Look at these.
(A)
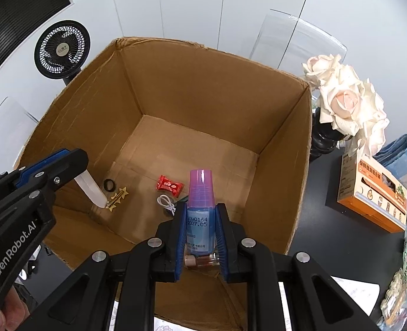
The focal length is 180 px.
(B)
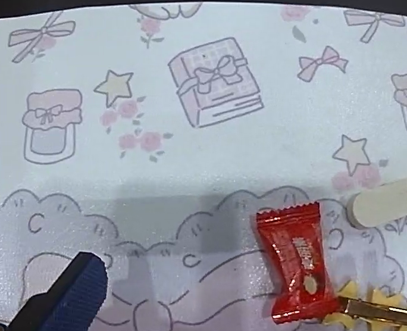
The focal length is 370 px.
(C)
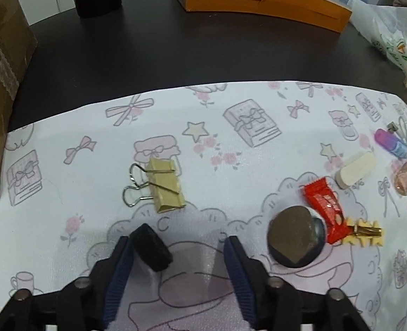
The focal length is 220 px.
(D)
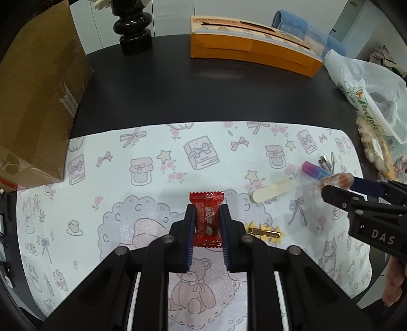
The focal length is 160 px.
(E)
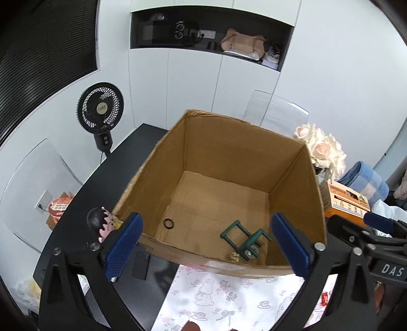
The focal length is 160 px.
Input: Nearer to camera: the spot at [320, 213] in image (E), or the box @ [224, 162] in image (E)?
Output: the spot at [320, 213] in image (E)
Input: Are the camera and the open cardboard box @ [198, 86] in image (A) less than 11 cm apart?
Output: no
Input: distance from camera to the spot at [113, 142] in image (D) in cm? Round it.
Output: 19 cm
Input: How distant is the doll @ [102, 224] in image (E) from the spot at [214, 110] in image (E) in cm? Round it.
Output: 118 cm
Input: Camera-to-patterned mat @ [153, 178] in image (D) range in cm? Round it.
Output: 18 cm
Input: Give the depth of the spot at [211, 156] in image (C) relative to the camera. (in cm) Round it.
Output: 15 cm
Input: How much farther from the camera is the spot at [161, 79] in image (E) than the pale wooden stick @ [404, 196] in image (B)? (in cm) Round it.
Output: 99 cm
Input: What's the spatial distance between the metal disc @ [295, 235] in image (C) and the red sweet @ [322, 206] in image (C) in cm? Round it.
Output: 3 cm
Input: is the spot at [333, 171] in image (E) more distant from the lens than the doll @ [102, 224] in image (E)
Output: yes
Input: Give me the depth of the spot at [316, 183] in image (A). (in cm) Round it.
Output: 37 cm
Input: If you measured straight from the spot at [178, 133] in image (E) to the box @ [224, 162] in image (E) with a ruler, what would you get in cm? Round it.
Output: 15 cm
